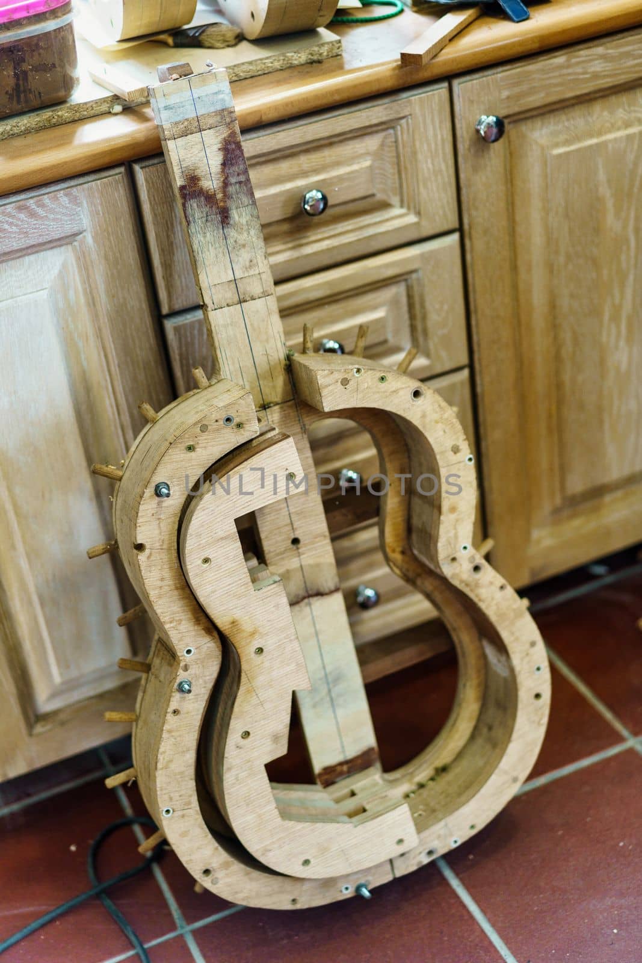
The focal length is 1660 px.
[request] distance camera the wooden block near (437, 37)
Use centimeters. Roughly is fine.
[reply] 196 centimeters
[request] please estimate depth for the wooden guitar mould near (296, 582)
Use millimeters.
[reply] 1987 millimeters
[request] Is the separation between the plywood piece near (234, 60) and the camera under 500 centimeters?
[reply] Yes
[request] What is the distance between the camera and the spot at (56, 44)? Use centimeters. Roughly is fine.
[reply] 190 centimeters
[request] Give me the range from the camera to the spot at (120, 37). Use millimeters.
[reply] 2064 millimeters
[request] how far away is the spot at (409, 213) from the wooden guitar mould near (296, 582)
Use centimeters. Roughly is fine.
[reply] 48 centimeters
